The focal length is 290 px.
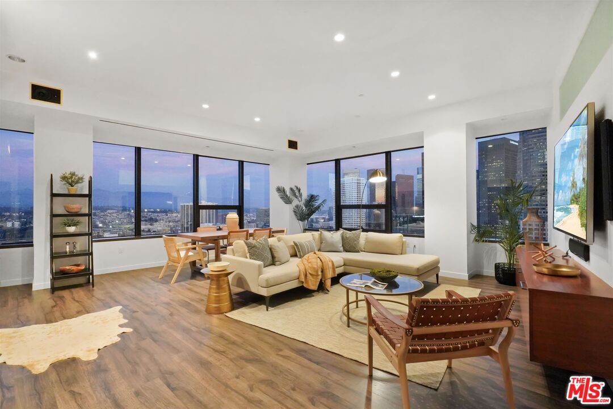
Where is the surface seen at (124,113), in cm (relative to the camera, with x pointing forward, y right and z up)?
(509, -319, 159)

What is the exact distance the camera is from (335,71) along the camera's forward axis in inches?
161

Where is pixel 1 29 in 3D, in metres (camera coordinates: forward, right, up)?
(3.18, -3.33, 1.91)

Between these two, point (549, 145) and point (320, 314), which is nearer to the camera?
point (320, 314)

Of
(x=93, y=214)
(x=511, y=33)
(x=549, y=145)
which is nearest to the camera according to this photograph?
(x=511, y=33)

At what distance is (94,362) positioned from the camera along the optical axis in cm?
247

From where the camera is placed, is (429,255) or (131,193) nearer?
(429,255)

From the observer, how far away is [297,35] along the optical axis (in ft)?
10.5

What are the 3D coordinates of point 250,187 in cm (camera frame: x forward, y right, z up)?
(834, -162, 48)

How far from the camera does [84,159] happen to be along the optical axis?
5125 millimetres

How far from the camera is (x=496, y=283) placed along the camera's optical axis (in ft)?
15.9

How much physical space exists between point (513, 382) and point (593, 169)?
5.71 feet

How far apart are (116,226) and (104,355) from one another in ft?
13.7

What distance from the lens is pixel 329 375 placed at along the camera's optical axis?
2.25 m

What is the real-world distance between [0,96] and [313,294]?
524cm

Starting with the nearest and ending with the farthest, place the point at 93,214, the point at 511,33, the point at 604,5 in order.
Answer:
the point at 604,5 < the point at 511,33 < the point at 93,214

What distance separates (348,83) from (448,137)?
225 cm

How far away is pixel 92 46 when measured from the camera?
11.4ft

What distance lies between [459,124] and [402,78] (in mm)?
1695

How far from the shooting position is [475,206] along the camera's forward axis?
5.62m

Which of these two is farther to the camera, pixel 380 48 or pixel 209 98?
pixel 209 98

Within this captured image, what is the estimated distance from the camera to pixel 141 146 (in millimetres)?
6312

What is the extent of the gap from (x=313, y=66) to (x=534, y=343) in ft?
12.2
